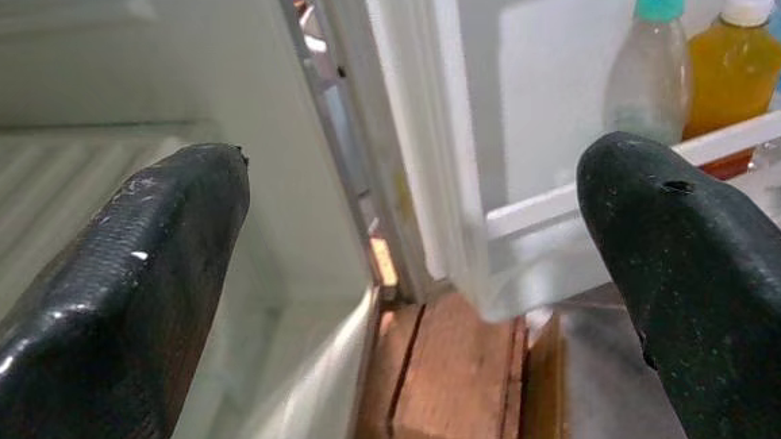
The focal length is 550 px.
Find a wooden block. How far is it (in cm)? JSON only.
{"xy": [450, 408], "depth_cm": 49.7}
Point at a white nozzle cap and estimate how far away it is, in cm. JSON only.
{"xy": [750, 3], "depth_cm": 35.8}
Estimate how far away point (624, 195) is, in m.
0.086
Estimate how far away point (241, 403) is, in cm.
44.5
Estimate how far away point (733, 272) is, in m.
0.063
